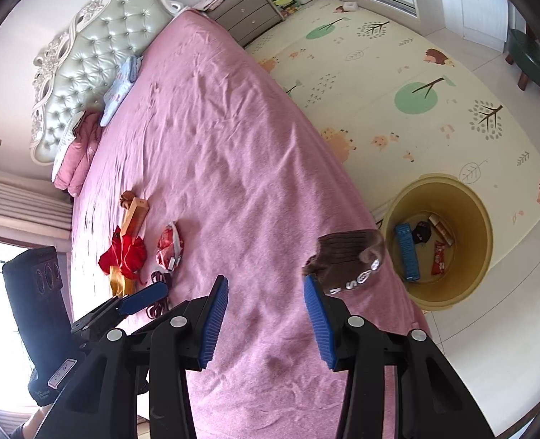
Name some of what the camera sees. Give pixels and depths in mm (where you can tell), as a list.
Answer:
- crumpled red-and-white wrapper [168,248]: 353 mm
- yellow bin [475,217]
- tufted headboard [75,62]
- wooden block [136,212]: 448 mm
- patterned play mat [392,73]: 704 mm
- red cloth [122,253]: 424 mm

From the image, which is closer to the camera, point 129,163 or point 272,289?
point 272,289

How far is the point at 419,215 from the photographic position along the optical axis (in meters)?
0.58

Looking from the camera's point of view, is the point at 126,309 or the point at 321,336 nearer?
the point at 321,336

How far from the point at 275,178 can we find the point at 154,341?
0.25m

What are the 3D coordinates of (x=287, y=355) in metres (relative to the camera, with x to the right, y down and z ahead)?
(0.022, 0.162, 0.226)

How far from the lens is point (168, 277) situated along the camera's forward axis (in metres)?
0.36

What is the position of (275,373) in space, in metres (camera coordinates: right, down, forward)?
(0.008, 0.191, 0.225)

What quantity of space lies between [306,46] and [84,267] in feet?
5.88

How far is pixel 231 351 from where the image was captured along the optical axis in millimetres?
269

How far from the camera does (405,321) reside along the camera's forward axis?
0.22 m

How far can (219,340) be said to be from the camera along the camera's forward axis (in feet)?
0.92

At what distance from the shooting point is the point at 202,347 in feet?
0.23

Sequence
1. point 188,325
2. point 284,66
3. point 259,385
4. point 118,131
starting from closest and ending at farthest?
point 188,325, point 259,385, point 118,131, point 284,66

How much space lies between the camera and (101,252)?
0.68 m

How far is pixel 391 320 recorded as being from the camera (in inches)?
7.57

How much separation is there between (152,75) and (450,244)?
1.39m

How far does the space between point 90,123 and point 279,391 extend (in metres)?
2.01
